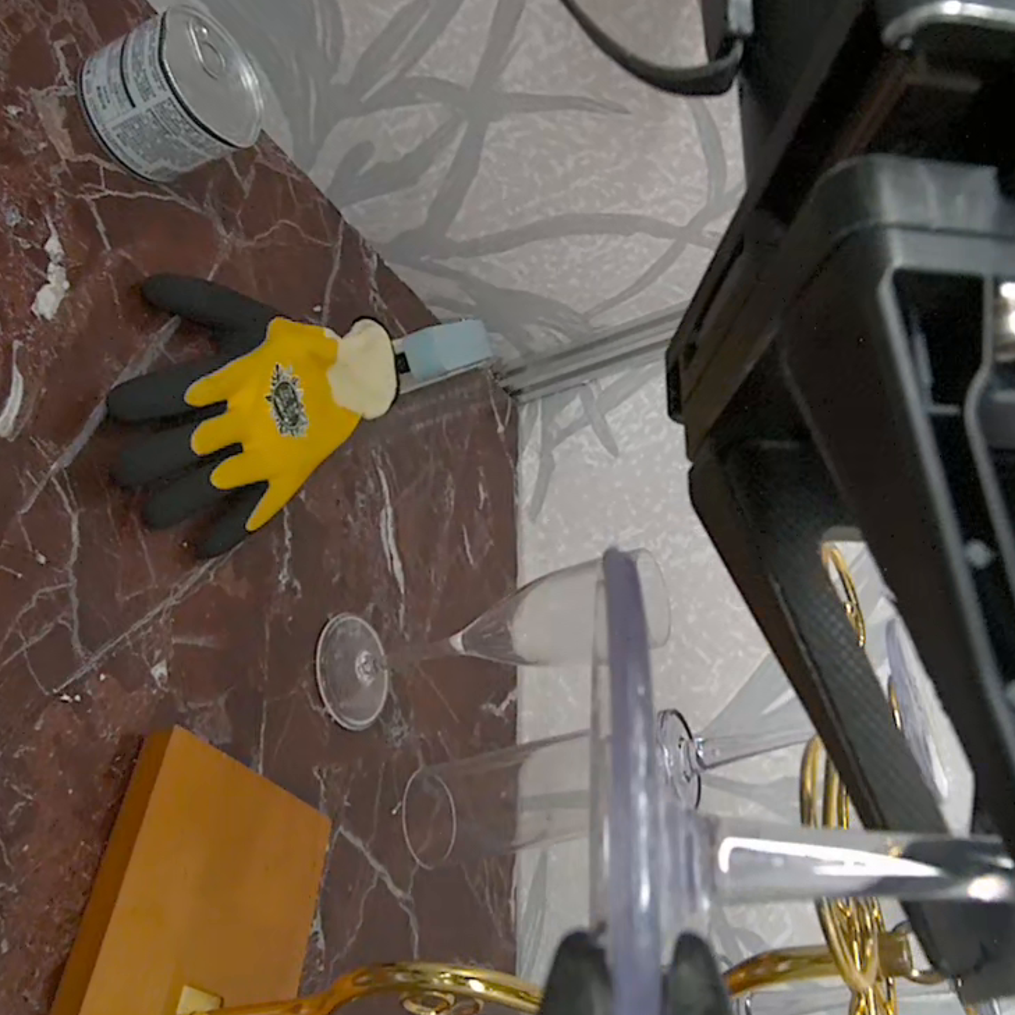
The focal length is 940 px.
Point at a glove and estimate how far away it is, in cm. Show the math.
Position in the image: (279, 397)
Edges: (212, 559), (271, 310)
Size in pixels = √((271 − 212)² + (559 − 310)²) = 256 px
Actual size ≈ 14.9 cm
Depth = focal length × actual size / size in pixels = 940 × 14.9 / 256 = 54.7 cm
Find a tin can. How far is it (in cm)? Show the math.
Position in the image: (167, 84)
Edges: (97, 133), (246, 58)
Size in pixels = √((246 − 97)² + (133 − 58)²) = 167 px
Actual size ≈ 9.2 cm
Depth = focal length × actual size / size in pixels = 940 × 9.2 / 167 = 51.8 cm
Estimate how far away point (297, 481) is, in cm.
56.8
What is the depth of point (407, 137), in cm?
75.8
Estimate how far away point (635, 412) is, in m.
0.929
